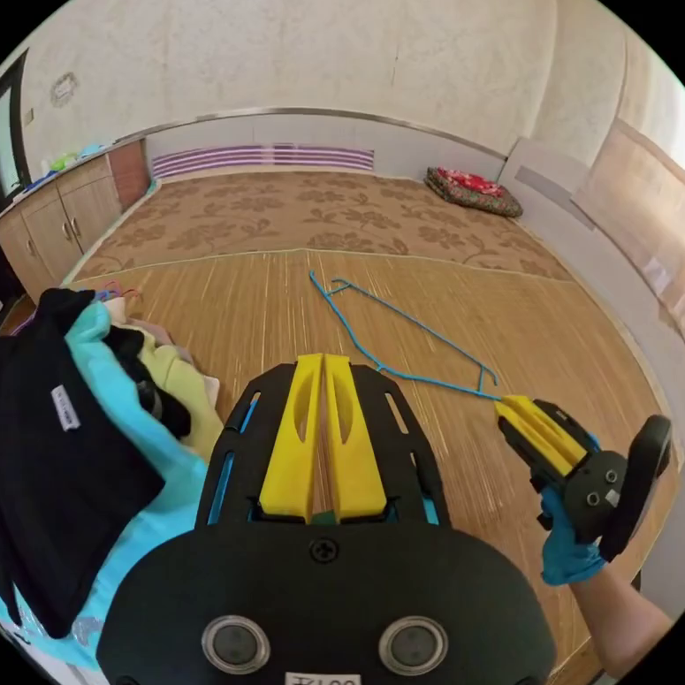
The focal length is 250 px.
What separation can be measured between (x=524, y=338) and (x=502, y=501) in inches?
15.36

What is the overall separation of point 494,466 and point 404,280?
42.5 cm

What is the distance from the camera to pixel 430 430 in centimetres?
33.2

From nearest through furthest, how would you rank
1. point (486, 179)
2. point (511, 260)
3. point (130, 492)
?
point (130, 492) < point (511, 260) < point (486, 179)

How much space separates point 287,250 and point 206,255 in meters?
0.207

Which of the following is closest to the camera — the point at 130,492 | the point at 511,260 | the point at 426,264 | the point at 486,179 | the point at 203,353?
the point at 130,492

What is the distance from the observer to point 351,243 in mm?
646

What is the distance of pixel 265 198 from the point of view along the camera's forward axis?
32.34 inches

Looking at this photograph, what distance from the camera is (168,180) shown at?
3.223ft

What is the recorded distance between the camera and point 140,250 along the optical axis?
0.556 metres

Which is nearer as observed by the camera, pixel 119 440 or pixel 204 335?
pixel 119 440

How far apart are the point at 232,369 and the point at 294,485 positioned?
328 mm

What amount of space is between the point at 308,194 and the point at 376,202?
0.268 metres

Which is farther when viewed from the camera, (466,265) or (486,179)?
(486,179)

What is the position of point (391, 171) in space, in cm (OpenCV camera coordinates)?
(28.6, -97.6, 121.8)

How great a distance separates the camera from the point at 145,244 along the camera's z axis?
1.896 feet

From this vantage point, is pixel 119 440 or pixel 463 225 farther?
pixel 463 225

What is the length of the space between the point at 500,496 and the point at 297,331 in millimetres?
414

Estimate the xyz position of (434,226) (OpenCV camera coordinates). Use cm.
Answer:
(34.0, -43.0, 83.5)

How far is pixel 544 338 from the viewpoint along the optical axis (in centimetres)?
51.9

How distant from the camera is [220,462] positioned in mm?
67

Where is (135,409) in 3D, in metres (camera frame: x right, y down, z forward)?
(-0.135, 0.042, 0.124)

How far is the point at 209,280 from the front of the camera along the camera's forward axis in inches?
18.98
